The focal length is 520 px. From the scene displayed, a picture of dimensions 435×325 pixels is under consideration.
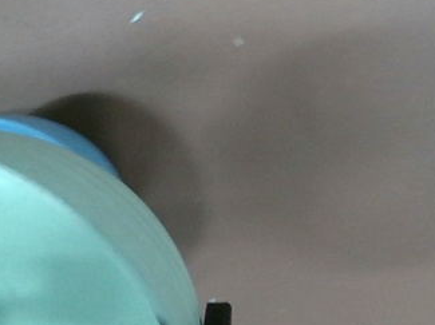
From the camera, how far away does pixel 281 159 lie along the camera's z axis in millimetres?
295

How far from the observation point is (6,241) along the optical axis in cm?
17.9

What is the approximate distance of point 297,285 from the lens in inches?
12.65

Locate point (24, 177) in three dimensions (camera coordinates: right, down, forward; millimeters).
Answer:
(-44, 3, 119)

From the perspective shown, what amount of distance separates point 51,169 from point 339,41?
0.183m

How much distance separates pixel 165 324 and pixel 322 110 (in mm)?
184

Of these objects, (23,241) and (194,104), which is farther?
(194,104)

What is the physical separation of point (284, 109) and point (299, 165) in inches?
1.33

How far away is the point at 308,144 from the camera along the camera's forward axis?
288 mm

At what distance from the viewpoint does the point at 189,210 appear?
0.320 meters

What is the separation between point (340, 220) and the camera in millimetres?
299

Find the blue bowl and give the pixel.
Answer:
(36,132)

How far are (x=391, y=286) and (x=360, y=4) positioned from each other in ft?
0.541

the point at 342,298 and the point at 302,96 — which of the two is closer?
the point at 302,96

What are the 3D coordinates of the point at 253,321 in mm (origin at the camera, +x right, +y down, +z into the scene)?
(24, 103, 338)

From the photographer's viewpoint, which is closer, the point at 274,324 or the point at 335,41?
the point at 335,41

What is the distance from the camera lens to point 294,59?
10.74 inches

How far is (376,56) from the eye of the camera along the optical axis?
0.263 meters
